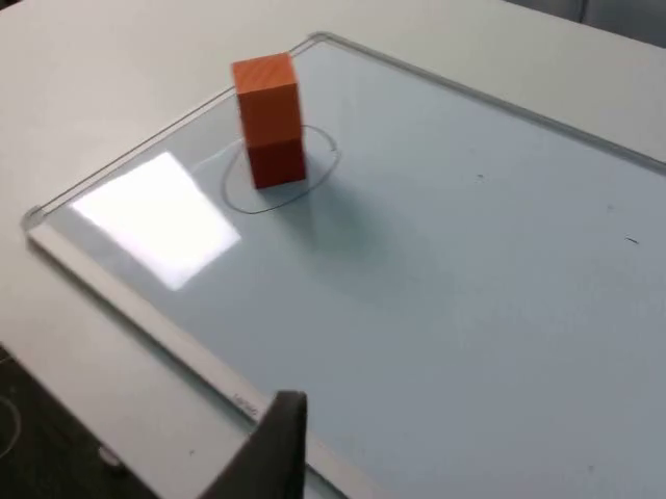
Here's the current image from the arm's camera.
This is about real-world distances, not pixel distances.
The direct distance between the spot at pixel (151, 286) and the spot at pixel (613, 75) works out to 512 millimeters.
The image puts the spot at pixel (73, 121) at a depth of 671 millimeters.
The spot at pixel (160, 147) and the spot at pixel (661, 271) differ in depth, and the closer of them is the spot at pixel (661, 271).
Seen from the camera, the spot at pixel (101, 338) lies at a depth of 473 millimeters.
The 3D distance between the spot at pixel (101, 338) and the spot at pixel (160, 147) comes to 231 millimeters.
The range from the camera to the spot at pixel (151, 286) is 504 millimeters.
